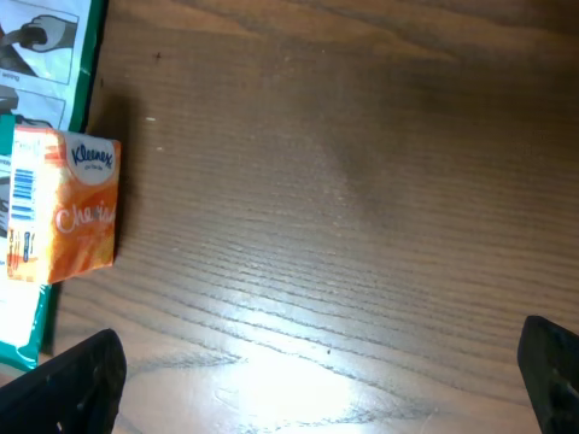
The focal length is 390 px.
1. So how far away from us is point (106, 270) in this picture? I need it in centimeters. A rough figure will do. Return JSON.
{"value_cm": 24}
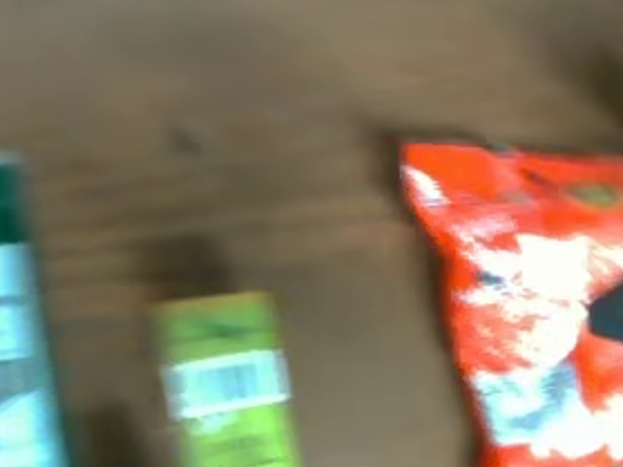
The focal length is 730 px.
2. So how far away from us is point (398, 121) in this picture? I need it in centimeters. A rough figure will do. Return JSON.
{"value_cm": 38}
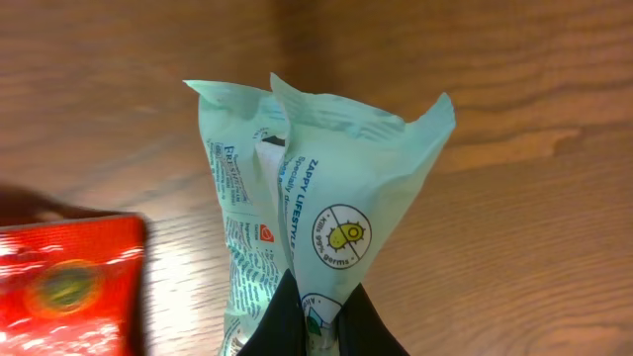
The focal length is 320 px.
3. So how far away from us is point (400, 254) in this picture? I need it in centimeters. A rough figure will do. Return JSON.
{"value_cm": 24}
